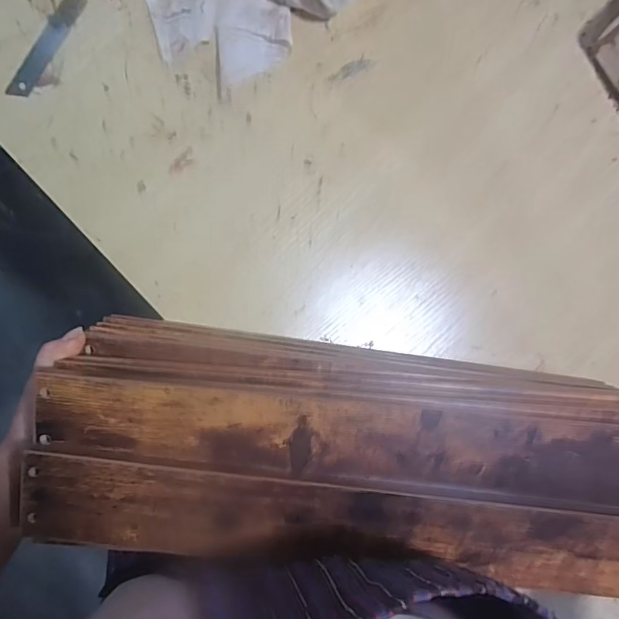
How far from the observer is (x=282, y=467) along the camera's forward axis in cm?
30.2

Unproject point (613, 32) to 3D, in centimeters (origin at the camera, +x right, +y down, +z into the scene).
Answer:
(26.6, -23.7, 47.1)

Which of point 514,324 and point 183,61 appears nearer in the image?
point 183,61

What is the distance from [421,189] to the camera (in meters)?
0.474

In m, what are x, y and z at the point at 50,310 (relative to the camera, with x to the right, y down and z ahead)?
(-0.708, 0.008, 1.235)

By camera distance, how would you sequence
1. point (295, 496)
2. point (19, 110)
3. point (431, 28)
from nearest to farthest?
point (295, 496), point (19, 110), point (431, 28)

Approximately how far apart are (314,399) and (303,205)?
215 millimetres

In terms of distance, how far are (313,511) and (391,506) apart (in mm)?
51

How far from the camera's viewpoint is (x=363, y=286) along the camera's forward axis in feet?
1.512

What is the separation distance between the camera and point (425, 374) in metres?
0.380

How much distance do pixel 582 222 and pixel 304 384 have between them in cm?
36.2

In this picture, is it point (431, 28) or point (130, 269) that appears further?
point (431, 28)

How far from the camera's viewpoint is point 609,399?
36.9cm

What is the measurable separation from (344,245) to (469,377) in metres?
0.170

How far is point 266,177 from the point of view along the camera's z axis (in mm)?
450

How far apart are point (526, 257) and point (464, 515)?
30.0 cm

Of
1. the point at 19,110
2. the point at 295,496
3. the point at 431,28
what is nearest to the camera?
the point at 295,496

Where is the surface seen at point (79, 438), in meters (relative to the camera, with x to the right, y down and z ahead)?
(-0.154, 0.087, 0.290)

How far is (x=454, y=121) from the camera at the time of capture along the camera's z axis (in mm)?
479

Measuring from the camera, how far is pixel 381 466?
1.012 ft

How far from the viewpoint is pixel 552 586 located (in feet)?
1.003

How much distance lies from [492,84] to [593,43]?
0.336 feet

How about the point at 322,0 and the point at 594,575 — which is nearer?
the point at 594,575
